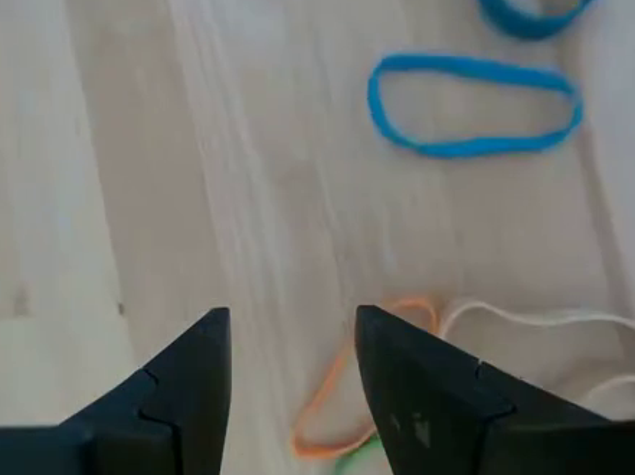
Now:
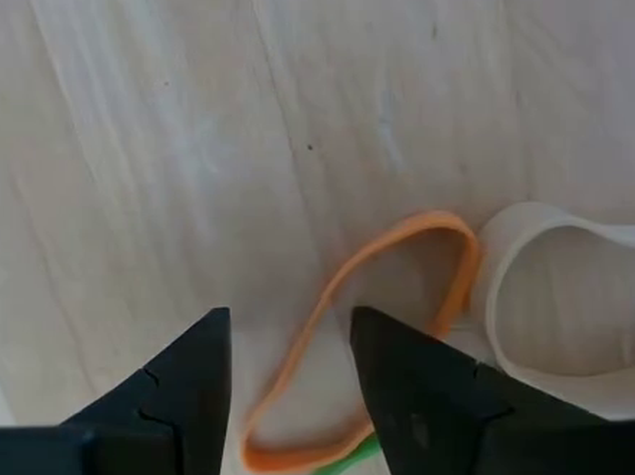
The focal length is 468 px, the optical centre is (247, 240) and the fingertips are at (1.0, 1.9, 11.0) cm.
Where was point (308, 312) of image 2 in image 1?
[339, 349]
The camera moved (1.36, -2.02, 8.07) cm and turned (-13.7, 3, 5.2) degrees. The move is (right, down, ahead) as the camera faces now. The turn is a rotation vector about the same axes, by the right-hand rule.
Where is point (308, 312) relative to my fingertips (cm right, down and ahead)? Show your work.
Match in image 1: (339, 349)
Lens distortion: small
Without the rotation = (339, 349) rotated by (13.7, -3, -5.2) degrees = (316, 228)
Disparity in y = 228 - 312 = -84 px
Pixels from centre = 228 - 240 = -12 px
Depth = (focal length * move down - pixels from centre * move ahead) / disparity = (468 * (-2.02) - (-12) * 8.07) / (-84) = (-945.36 - (-96.84)) / (-84) = -848.52 / (-84) = 10.1 cm
Right of the camera = (x - centre x) * depth / focal length = (308 - 247) * 10.1 / 468 = 1.3 cm
Down from the camera = (y - centre y) * depth / focal length = (312 - 240) * 10.1 / 468 = 1.6 cm
From the fingertips = (right, down, depth) - fingertips = (1.3, 1.6, 10.1) - (1.0, 1.9, 11.0) = (0.3, -0.3, -0.9) cm
Between the fingers? yes
